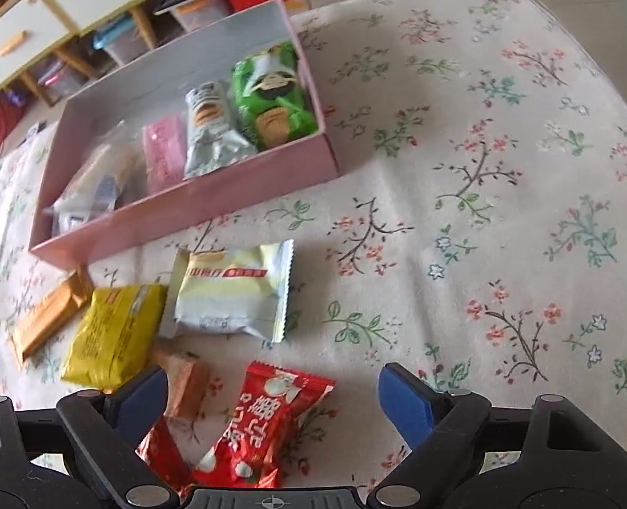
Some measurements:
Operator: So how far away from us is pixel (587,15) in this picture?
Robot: ~66.0 centimeters
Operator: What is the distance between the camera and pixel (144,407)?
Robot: ~10.2 centimeters
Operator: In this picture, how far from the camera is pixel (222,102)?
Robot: ~28.4 centimeters
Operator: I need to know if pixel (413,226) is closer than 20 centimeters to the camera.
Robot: no
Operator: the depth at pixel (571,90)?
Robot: ~24.4 centimeters
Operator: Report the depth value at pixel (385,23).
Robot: ~32.8 centimeters
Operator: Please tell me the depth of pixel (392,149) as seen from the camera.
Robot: ~26.6 centimeters
